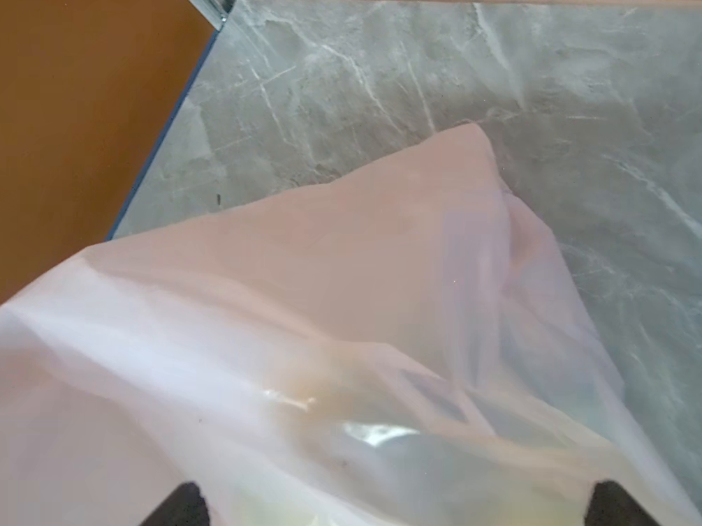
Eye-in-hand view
Out of pixel 38,190 and pixel 506,59, which is closer in?
A: pixel 38,190
B: pixel 506,59
B
Find the difference in distance from the camera, pixel 619,155 versus pixel 598,515.
A: 46 centimeters
B: 99 centimeters
C: 22 centimeters
C
Nearer to camera: pixel 35,13, or pixel 681,405?
A: pixel 35,13
B: pixel 681,405
B
Camera distance of pixel 89,130?
A: 34 centimeters
B: 54 centimeters
B
Next, the distance between pixel 506,59 and pixel 619,155.
A: 24 centimeters
B: 12 centimeters
C: 6 centimeters
B
